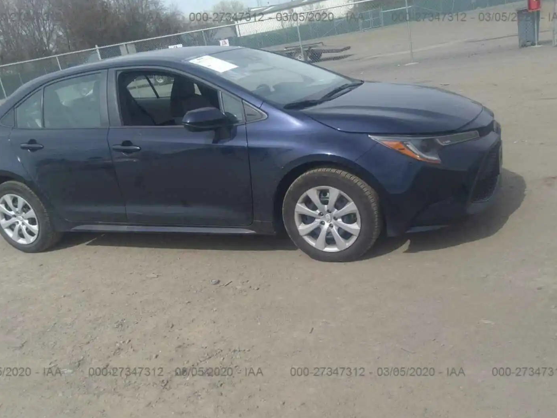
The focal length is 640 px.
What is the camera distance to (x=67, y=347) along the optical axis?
430cm

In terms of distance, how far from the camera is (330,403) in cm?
328

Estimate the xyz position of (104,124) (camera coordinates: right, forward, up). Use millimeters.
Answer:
(-1447, 5370, 700)

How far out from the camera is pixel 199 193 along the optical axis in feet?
16.6

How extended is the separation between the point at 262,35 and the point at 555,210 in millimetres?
25203

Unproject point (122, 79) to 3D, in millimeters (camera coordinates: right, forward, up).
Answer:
(-1297, 5364, 1072)

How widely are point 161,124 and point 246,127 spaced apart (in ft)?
2.65

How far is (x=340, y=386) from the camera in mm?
3397

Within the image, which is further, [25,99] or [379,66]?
[379,66]

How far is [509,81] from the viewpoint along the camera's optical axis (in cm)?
1178

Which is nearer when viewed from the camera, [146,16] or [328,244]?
[328,244]

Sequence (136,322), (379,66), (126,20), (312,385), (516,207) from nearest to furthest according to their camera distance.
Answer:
(312,385)
(136,322)
(516,207)
(379,66)
(126,20)

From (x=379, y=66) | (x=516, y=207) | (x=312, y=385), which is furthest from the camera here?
(x=379, y=66)

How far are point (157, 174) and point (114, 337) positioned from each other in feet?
4.72

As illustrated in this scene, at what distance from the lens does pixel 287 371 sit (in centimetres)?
361

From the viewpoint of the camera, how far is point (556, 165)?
621 cm

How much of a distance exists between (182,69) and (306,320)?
231 centimetres

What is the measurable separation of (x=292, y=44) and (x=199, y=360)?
25236 mm

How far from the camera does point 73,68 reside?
18.8 ft

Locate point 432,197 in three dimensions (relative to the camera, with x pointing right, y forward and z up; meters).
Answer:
(1.07, 4.47, 0.08)

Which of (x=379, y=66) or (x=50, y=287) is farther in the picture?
(x=379, y=66)

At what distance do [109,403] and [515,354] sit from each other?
7.40ft

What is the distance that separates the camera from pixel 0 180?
6.08m
